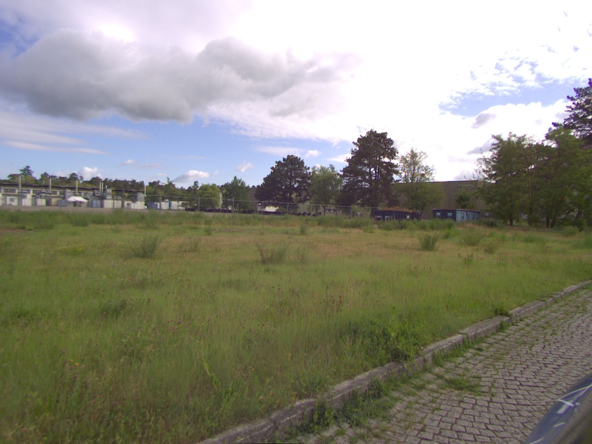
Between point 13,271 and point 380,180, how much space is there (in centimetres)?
7208

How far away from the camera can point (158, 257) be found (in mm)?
9510

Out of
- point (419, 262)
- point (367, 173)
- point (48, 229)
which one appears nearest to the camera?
point (419, 262)

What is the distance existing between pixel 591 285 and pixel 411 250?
5276mm

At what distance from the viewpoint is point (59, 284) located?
563cm

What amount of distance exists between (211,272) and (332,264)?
3.05 m

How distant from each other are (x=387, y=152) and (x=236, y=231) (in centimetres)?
6666

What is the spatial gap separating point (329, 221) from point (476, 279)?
780 inches

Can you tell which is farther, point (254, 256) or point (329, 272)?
point (254, 256)

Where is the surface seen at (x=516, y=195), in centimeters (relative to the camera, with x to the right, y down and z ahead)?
(2514, -294, 4360)

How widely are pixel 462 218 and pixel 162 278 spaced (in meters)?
37.1

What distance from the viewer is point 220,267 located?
853 centimetres

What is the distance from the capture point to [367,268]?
916 centimetres

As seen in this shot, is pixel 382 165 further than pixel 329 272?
Yes

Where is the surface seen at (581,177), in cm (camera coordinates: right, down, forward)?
(2582, -393, 3487)

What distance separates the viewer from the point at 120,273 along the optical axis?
7.00 meters

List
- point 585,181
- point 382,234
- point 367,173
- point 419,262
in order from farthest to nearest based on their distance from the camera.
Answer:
1. point 367,173
2. point 585,181
3. point 382,234
4. point 419,262

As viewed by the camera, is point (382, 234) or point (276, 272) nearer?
point (276, 272)

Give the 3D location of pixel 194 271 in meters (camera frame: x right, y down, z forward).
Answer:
(-2.20, 1.03, 7.81)

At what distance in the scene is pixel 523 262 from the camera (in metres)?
11.6

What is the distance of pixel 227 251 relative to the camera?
38.1 ft

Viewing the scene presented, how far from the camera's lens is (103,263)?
7.77m

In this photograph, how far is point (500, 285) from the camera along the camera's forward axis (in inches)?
277
